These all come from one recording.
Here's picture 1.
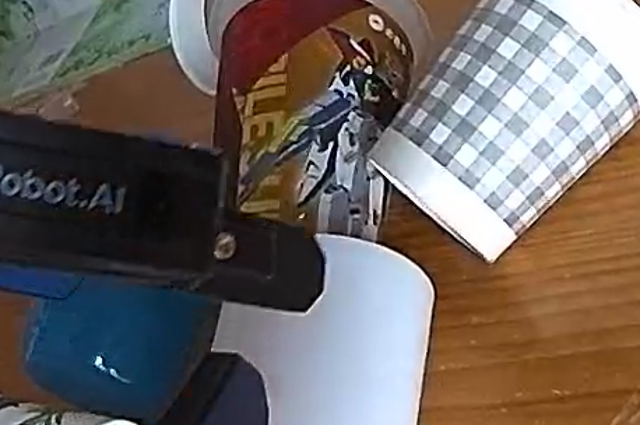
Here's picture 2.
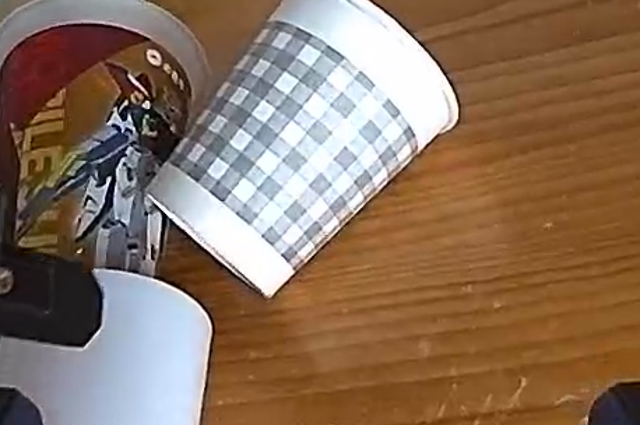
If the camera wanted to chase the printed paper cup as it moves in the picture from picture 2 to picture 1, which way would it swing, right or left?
Right.

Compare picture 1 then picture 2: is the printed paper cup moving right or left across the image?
Left.

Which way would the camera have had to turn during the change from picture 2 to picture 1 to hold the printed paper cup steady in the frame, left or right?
Right.

